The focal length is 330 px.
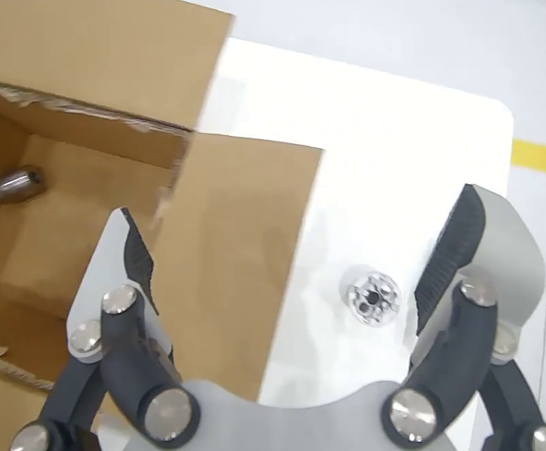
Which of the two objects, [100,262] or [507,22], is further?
[507,22]

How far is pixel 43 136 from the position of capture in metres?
0.46

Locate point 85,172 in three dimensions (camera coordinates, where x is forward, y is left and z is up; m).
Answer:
(0.452, 0.248, 0.066)

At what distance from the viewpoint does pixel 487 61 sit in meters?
1.08

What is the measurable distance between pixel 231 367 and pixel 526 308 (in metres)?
0.19

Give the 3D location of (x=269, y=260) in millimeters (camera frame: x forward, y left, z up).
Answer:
(231, 2, -26)

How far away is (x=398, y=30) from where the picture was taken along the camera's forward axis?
1.12m

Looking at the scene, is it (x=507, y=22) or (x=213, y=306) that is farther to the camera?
(x=507, y=22)

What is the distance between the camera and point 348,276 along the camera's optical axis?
0.42 meters

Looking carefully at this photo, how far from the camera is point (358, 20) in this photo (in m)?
1.14

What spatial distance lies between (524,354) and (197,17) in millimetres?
1163

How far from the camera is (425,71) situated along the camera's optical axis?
109.1cm

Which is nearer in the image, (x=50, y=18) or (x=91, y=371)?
(x=91, y=371)

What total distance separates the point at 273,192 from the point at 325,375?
0.27m

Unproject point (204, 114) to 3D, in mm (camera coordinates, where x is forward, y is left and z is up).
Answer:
(454, 98, 148)

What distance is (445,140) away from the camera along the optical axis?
0.42 meters

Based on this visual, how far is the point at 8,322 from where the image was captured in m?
0.39

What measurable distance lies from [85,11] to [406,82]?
396mm

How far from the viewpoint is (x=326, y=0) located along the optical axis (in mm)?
1165

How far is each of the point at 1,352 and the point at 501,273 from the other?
0.40 m

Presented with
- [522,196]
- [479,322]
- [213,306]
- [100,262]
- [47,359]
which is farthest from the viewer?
[522,196]

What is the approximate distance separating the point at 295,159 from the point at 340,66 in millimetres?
280

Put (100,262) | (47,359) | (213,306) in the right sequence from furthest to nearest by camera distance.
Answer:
(47,359), (213,306), (100,262)
